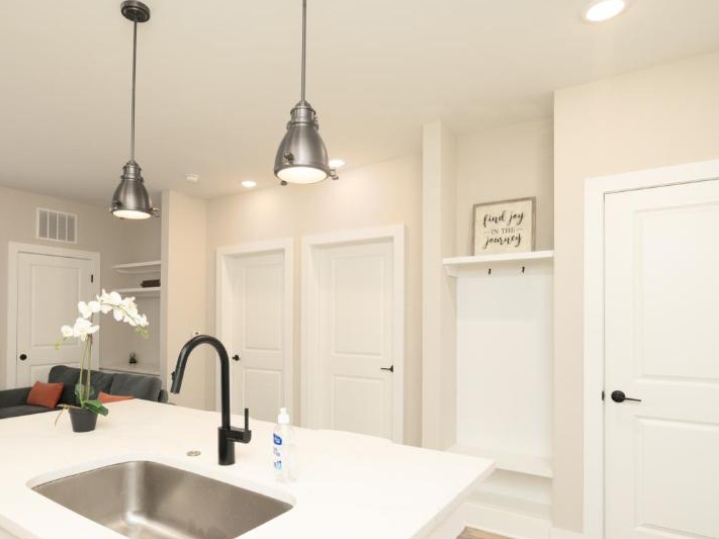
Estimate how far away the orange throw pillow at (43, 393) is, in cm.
482.4
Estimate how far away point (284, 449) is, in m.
1.27
